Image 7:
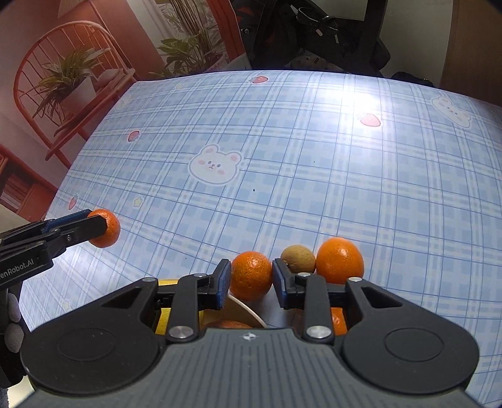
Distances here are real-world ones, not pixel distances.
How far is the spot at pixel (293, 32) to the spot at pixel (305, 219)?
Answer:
95.8 centimeters.
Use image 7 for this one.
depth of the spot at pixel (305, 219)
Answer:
20.3 centimeters.
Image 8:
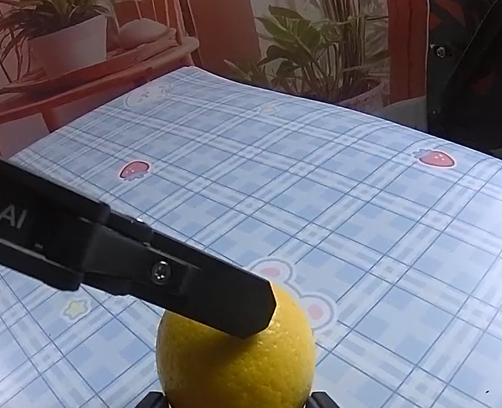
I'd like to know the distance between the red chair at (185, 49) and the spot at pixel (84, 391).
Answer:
74.7 centimeters.
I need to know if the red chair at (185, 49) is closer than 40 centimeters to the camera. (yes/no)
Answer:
No.
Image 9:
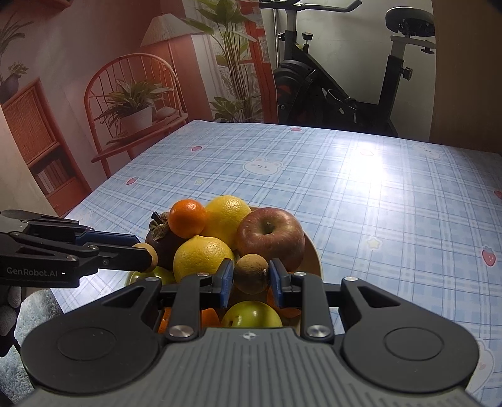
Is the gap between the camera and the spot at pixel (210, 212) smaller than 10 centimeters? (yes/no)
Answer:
No.
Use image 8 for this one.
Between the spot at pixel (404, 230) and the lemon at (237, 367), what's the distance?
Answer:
16.4 centimeters.
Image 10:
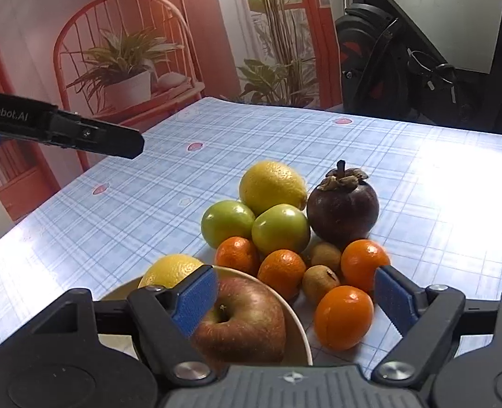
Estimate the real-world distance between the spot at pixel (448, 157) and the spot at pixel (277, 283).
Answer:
24.7 centimeters.
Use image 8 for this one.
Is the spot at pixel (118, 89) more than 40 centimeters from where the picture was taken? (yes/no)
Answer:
Yes.
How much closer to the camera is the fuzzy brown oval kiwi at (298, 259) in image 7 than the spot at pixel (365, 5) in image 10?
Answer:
82.8 centimeters.
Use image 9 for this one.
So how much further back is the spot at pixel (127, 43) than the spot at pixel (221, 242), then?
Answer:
44.2 centimeters.
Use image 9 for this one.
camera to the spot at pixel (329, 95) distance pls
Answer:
78.7 centimeters.
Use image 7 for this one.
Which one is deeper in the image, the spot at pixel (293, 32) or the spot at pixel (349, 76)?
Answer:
The spot at pixel (293, 32).
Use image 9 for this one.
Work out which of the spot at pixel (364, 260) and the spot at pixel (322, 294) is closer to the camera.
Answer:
The spot at pixel (322, 294).
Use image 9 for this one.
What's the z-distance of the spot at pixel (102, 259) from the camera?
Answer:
13.4 centimeters.
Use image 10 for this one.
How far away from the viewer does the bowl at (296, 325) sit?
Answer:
18.8 centimeters.
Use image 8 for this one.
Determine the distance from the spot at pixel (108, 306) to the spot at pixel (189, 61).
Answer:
69.2 centimeters.
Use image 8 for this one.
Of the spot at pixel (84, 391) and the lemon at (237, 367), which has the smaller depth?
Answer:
The lemon at (237, 367).
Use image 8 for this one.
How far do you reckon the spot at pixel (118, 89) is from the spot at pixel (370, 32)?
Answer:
50.4 centimeters.
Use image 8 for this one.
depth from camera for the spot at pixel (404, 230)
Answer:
26.0 centimeters.
